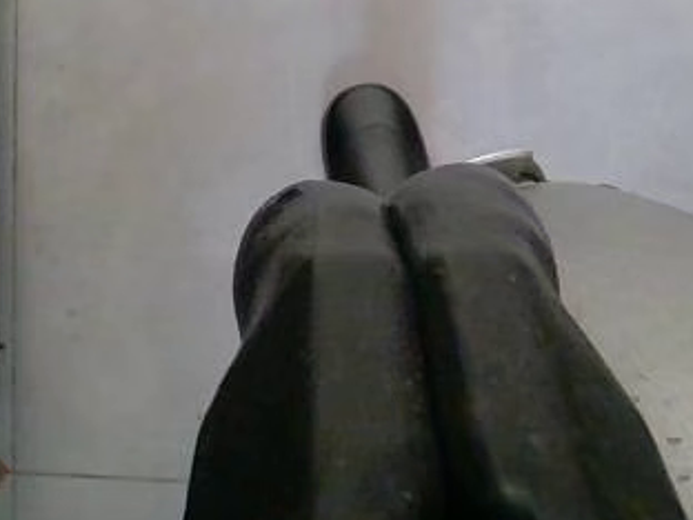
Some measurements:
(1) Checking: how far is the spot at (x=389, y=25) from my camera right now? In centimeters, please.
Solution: 60.6
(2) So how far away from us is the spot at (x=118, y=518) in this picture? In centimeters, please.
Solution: 67.6
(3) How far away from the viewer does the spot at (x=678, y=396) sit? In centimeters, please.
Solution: 11.4
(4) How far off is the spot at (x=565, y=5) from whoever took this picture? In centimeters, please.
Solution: 60.9
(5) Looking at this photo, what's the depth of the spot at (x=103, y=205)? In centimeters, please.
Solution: 62.5
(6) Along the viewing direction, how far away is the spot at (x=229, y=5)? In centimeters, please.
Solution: 59.9
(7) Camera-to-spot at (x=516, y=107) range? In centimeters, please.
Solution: 62.2
